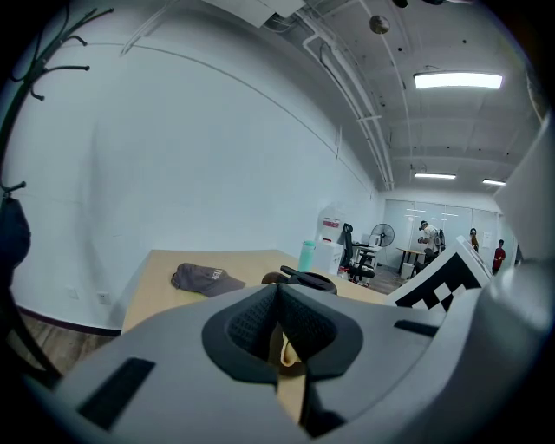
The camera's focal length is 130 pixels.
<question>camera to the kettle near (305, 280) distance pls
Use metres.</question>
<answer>0.23</answer>
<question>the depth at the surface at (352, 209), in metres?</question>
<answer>2.40</answer>
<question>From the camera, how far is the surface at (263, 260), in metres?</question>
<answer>0.93</answer>
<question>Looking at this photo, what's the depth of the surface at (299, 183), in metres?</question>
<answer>1.38</answer>
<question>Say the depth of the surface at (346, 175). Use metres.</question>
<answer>2.07</answer>
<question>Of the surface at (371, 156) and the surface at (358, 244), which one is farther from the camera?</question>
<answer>surface at (371, 156)</answer>
